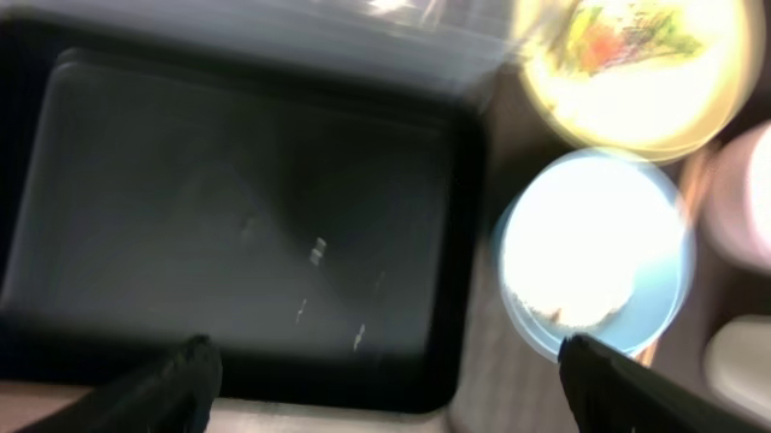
Q: By how much, and which way, is the black tray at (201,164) off to the side of the gripper?
A: Left 11.2 centimetres
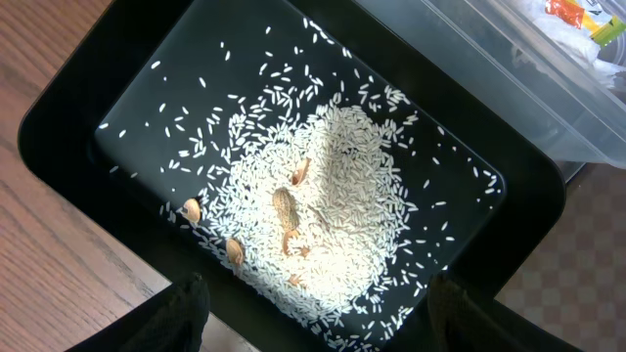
Q: By how much, and which way, is the black tray at (115,49) off to the side of the gripper?
A: Left 11.9 centimetres
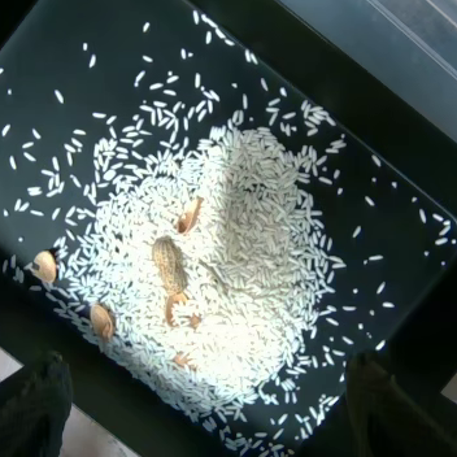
Q: By how much, and which way, is the black tray at (453,309) off to the side of the gripper?
A: Right 11.8 centimetres
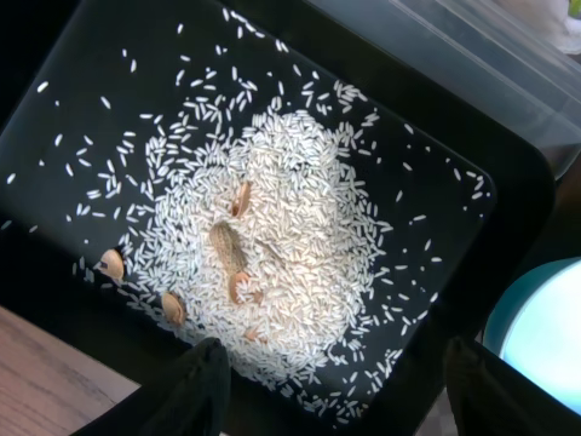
Q: By how much, and which way, is the black tray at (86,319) off to the side of the gripper?
A: Left 12.1 centimetres
